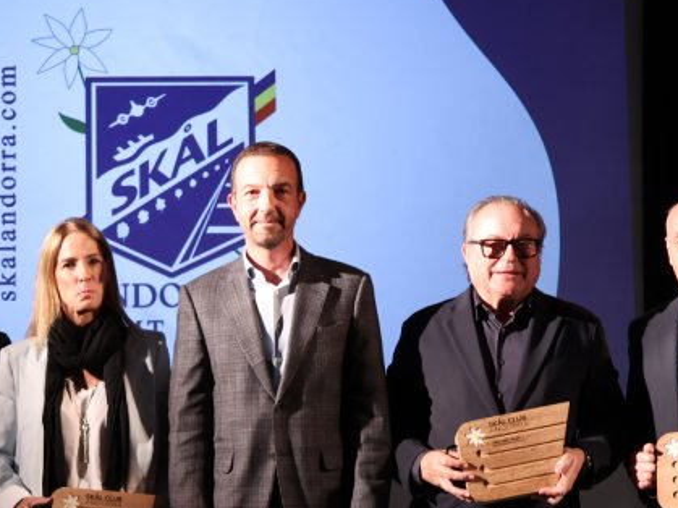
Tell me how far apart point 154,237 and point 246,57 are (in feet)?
2.36

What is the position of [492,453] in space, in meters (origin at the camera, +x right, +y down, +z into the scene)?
(0.34, 0.44, 3.94)

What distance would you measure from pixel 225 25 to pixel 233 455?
2.64m

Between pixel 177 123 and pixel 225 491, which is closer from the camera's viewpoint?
pixel 225 491

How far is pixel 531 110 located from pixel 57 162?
1.68 meters

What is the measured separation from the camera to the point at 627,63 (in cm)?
654

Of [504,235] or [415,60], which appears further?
[415,60]

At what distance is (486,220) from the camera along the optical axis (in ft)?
13.5

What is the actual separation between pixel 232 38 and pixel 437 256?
105 centimetres

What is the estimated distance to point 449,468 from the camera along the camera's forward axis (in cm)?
400

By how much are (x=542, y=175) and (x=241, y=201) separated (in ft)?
8.20

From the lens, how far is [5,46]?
242 inches

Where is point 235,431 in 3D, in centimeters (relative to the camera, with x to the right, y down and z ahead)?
(-23, 40, 394)

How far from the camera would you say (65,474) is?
12.9 feet

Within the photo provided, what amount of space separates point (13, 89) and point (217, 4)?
782 mm

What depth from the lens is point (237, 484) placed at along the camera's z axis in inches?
154

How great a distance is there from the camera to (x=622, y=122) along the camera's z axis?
646 centimetres

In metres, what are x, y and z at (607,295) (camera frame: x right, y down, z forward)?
(0.94, 0.15, 6.35)

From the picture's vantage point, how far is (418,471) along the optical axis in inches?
160

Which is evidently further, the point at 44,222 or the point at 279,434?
the point at 44,222

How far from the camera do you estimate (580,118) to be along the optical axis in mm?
6419
